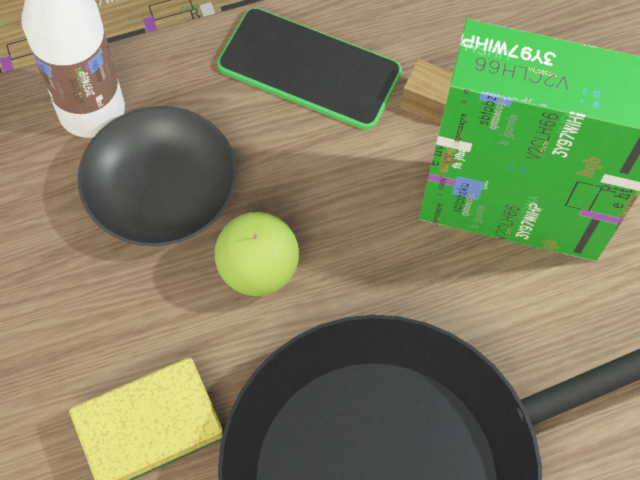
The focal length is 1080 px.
[request] ok so the box at (537, 141) and the bowl at (157, 176), which one is further away from the camera in this shot
[reply] the bowl
[request] Looking at this photo, what's the depth of the point at (537, 187)?
[reply] 82.9 cm
[request] How far away does the point at (280, 306) sit from the point where this was shot?
[reply] 89.5 cm
[request] Distance between the block at (427, 91) and the point at (280, 306) please
[reply] 23.0 cm
[request] Compute the depth difference, the point at (363, 111) minus the point at (98, 448).
[reply] 14.5 cm
[request] How far off is the phone at (310, 68) from whoever took this picture?
[reply] 98.2 cm
[request] Depth to the block at (427, 91), please.
[reply] 94.4 cm
[request] Depth of the point at (321, 267) from the viewer?
[reply] 91.0 cm
